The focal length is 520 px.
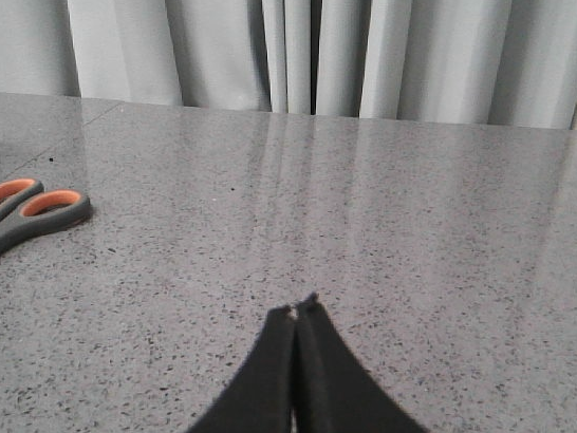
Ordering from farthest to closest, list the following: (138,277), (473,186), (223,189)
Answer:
1. (473,186)
2. (223,189)
3. (138,277)

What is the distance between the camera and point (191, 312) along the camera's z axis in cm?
27.1

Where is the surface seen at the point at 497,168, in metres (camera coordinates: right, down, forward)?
(0.200, -0.046, 0.495)

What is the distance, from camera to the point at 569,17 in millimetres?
592

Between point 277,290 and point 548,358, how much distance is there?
140 mm

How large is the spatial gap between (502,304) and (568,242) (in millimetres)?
110

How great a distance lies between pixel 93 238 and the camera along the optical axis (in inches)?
13.31

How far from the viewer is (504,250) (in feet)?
1.13

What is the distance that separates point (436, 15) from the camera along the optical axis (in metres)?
0.62

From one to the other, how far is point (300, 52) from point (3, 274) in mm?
457

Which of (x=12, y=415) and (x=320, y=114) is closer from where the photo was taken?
(x=12, y=415)

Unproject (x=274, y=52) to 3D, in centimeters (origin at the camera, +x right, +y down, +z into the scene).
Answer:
(-1.8, -20.5, 64.3)

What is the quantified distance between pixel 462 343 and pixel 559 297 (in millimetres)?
83

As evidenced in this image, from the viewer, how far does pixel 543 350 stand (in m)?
0.26

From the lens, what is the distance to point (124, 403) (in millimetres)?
215

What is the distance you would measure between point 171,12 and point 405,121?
32.0 centimetres

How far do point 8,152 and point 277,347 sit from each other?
465mm

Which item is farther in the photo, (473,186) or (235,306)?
(473,186)

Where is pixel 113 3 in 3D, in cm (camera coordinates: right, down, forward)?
(-20.6, -25.1, 61.2)

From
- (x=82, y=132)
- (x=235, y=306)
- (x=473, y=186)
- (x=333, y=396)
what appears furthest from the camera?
(x=82, y=132)

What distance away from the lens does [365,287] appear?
0.30 metres

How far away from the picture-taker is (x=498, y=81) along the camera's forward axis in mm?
653

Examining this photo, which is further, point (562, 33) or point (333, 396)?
point (562, 33)
